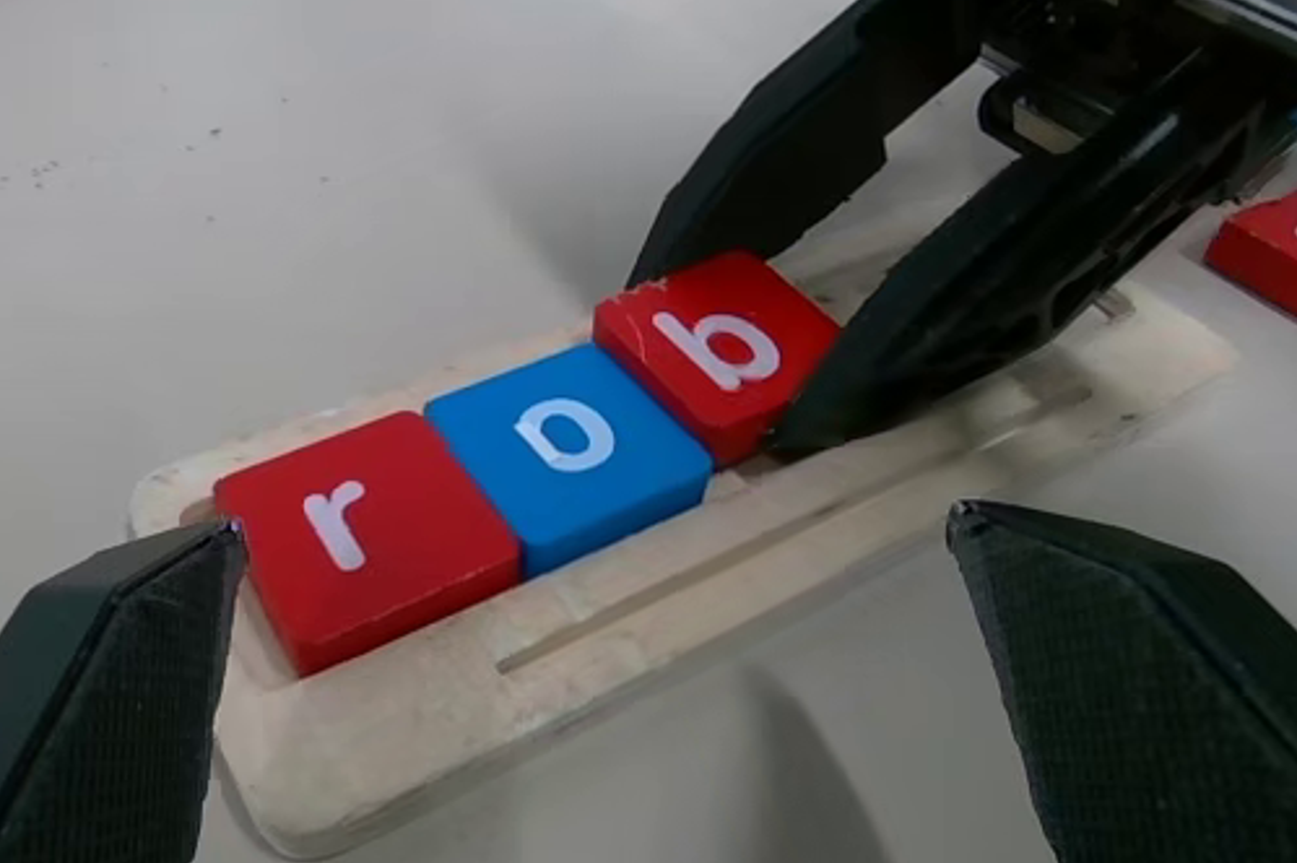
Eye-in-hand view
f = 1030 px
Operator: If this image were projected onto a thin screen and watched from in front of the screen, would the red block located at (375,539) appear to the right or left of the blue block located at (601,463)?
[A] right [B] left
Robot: B
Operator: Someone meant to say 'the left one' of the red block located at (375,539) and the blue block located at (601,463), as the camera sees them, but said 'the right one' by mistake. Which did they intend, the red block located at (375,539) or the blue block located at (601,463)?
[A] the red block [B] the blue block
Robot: A
